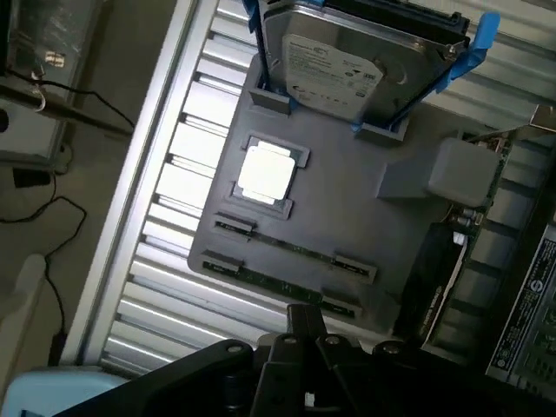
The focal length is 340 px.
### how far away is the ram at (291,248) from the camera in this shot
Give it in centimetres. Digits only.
30.7

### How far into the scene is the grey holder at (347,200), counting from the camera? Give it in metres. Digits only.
0.303

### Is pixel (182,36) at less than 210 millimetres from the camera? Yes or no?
no

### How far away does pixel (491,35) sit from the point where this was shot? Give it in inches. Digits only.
5.6

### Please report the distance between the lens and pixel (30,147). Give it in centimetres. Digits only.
102.8

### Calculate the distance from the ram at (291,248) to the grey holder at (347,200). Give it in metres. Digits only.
0.066

